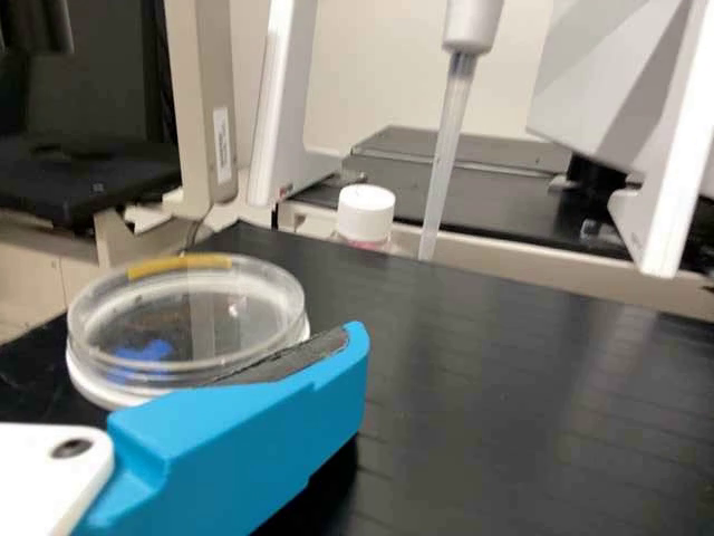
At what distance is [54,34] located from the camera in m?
0.344

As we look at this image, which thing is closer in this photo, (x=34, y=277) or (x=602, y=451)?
(x=602, y=451)

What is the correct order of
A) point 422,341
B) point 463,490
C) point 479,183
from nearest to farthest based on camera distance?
1. point 463,490
2. point 422,341
3. point 479,183

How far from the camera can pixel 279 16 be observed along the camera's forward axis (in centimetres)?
36.3

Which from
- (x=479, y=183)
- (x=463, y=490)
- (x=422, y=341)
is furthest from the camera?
(x=479, y=183)

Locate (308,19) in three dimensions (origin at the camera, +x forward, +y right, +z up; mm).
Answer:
(391, -37, 192)

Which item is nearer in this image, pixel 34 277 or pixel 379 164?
pixel 34 277

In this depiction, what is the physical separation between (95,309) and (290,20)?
258mm

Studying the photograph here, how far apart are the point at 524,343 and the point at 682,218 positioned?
0.134m

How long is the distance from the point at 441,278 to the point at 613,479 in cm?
15.3

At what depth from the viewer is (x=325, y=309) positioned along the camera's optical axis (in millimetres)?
259

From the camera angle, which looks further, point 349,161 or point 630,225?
point 349,161

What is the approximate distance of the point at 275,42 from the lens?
0.365m

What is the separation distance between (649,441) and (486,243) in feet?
0.717

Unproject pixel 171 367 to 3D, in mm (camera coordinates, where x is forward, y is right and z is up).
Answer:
(176, -65, -35)

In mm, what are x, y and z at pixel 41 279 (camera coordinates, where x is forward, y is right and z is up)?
(374, -233, -9)

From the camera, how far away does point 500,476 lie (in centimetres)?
16.7

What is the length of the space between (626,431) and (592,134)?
0.306 m

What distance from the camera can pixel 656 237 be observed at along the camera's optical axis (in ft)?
0.983

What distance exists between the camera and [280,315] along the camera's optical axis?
22.0 cm

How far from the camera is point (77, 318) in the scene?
194 millimetres

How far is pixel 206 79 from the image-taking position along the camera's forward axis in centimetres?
32.5

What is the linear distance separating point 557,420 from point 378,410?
2.72 inches
